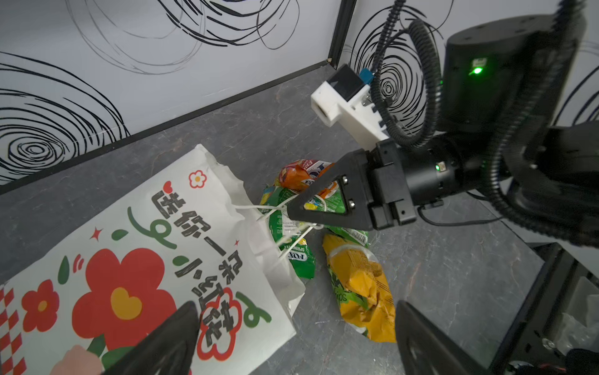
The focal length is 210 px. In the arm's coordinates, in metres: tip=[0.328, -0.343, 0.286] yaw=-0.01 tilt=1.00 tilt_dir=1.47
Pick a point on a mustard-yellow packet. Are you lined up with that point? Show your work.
Mustard-yellow packet: pixel (360, 285)
Where the gripper would land if lowered vertically: (282, 314)
Gap right in the picture ≈ 0.101 m
Gap up in the picture ≈ 0.030 m
Picture right, in the arm's axes = (cos(yaw), sin(yaw)) = (cos(-0.01), sin(-0.01)) = (1.000, -0.010)
Picture up, in the arm's axes = (-sin(yaw), cos(yaw)) = (0.010, 1.000)
Move = gap right × picture right + gap up × picture up = 0.101 × (1.000, -0.010) + 0.030 × (0.010, 1.000) = (0.101, 0.029) m
Target = tip + move = (0.328, -0.343) + (0.101, 0.029) = (0.429, -0.314) m
Length of the move = √(0.101² + 0.029²) = 0.105 m
Lined up (within 0.02 m)? 0.105 ≥ 0.02, so no
